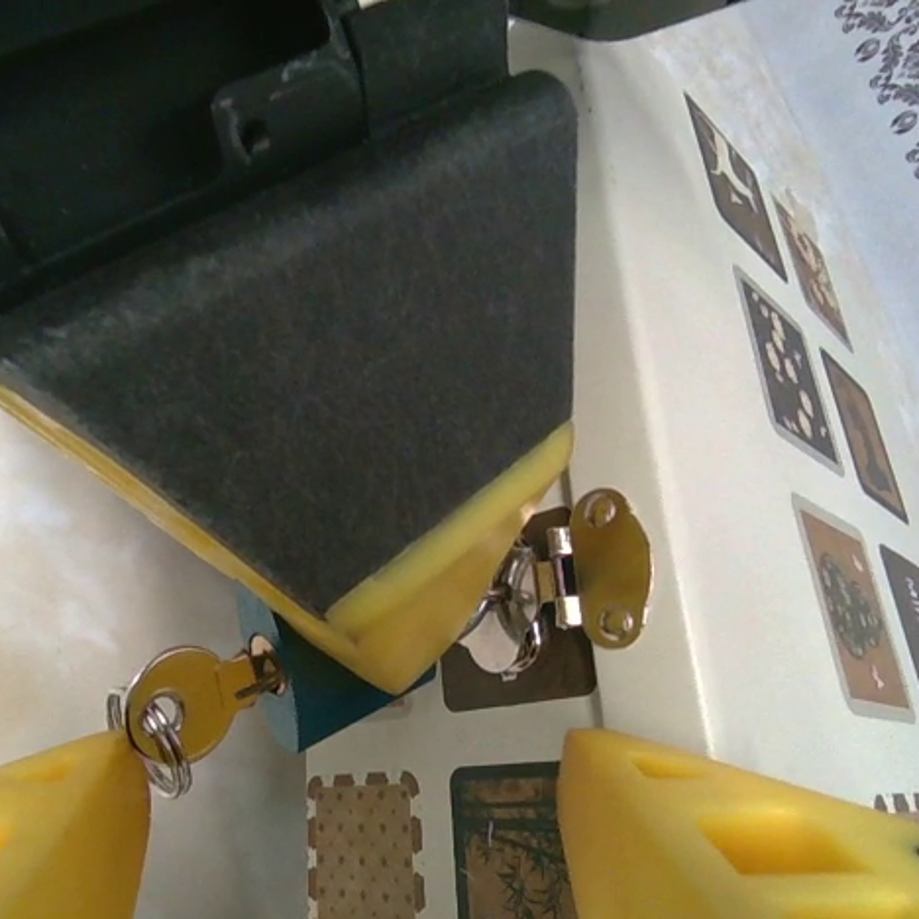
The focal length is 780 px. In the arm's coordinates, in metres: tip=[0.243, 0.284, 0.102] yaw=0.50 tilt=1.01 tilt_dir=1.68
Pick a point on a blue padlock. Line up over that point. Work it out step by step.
Blue padlock: at (307, 703)
Spot straight below the gripper: (332, 775)
Error right in the image: about -0.005 m
Error up in the image: about 0.007 m
Image right, in the arm's axes = (cos(yaw), sin(yaw)) = (cos(0.50), sin(0.50)) = (0.878, 0.479)
Image up, in the arm's axes = (-sin(yaw), cos(yaw)) = (-0.479, 0.878)
Move = error right * image right + error up * image up = -0.005 * (0.878, 0.479) + 0.007 * (-0.479, 0.878) = (-0.008, 0.004) m
New position = tip + move = (0.243, 0.284) + (-0.008, 0.004) = (0.235, 0.288) m
Length of the move = sqrt((-0.008)^2 + 0.004^2) = 0.009 m
Lined up before moving (within 0.02 m)? 0.009 < 0.02, so yes
